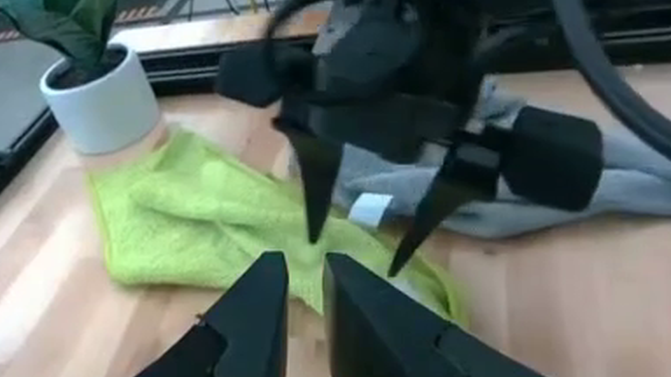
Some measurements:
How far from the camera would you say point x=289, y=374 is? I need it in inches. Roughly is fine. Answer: 13 inches
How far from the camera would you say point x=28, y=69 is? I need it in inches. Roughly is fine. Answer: 108 inches
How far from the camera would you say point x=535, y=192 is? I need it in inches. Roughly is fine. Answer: 10 inches
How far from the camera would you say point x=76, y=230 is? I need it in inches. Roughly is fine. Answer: 18 inches
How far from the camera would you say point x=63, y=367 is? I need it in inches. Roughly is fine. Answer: 14 inches
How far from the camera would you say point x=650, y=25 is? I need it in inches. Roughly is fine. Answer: 20 inches
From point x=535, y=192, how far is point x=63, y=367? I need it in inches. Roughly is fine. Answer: 12 inches
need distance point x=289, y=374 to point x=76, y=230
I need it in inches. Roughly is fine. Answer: 9 inches
